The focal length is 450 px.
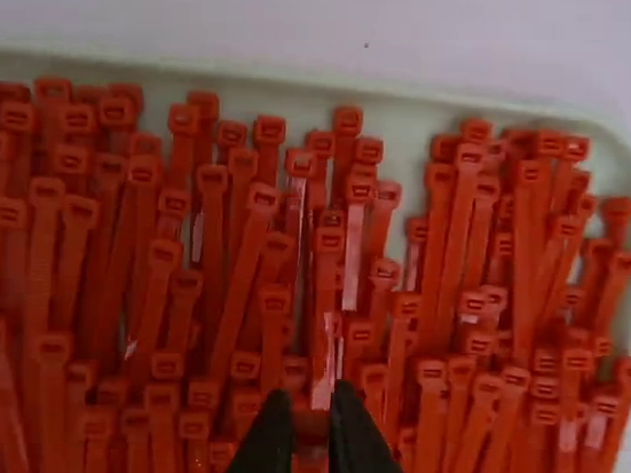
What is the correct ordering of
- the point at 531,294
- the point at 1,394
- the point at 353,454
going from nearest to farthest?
the point at 353,454, the point at 1,394, the point at 531,294

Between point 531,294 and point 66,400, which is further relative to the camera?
point 531,294

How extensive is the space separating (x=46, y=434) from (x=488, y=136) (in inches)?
6.50

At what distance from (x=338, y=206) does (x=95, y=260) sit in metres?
0.077

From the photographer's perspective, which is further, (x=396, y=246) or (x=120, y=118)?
(x=396, y=246)

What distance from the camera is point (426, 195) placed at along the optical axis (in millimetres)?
154

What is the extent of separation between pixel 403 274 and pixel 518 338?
0.046 meters

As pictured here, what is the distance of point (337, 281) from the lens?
14.3cm

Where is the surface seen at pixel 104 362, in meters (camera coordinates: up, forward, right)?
(-0.039, 0.135, -0.065)

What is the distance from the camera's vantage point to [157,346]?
0.136 meters

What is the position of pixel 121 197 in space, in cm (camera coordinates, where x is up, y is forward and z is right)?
(1.2, 13.4, -5.9)

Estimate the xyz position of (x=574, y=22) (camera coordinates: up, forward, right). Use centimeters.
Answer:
(7.7, 16.3, 9.3)

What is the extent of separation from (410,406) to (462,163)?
0.273 feet

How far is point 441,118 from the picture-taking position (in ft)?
0.498

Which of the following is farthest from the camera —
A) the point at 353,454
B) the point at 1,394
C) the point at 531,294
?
the point at 531,294

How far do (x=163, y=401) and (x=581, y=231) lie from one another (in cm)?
15.2

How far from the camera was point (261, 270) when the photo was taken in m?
0.140

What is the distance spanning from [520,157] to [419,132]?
0.036 metres

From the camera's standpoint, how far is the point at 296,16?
0.147 m

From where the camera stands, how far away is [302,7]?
14.7 centimetres

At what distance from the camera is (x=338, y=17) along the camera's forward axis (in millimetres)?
149

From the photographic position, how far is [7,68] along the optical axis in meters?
0.127

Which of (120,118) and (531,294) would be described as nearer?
(120,118)
